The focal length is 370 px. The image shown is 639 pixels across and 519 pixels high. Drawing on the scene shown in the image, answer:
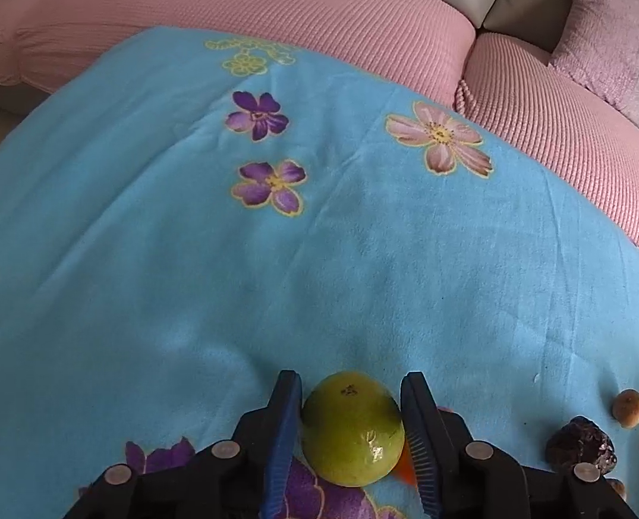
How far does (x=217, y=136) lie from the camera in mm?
206

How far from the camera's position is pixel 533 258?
211 millimetres

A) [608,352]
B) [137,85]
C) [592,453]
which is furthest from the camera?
[137,85]

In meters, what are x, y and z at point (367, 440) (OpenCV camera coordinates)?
(0.015, 0.057, 0.105)

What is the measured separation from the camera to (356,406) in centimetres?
10.8

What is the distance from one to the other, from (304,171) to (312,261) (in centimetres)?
5.9

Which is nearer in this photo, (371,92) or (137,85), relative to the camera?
(137,85)

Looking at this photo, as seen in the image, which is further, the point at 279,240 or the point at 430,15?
the point at 430,15

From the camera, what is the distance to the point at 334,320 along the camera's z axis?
163mm

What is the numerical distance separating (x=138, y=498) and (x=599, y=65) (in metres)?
0.764

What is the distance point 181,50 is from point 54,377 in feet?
0.839

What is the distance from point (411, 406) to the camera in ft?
0.334

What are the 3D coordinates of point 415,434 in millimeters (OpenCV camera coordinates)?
(27, 49, 92)

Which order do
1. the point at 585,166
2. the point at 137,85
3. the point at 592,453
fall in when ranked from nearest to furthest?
the point at 592,453 → the point at 137,85 → the point at 585,166

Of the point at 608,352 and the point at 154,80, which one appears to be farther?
the point at 154,80

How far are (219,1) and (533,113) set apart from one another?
15.72 inches

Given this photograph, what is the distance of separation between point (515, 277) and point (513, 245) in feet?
0.085

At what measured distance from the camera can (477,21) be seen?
2.092ft

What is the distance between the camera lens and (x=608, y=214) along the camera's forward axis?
299 millimetres

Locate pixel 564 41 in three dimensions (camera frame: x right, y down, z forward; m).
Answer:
(0.433, -0.413, 0.466)

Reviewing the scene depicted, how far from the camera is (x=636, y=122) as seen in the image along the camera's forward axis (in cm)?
45.7

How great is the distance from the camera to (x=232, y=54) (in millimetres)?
255

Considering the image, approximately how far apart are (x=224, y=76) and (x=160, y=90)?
0.157ft
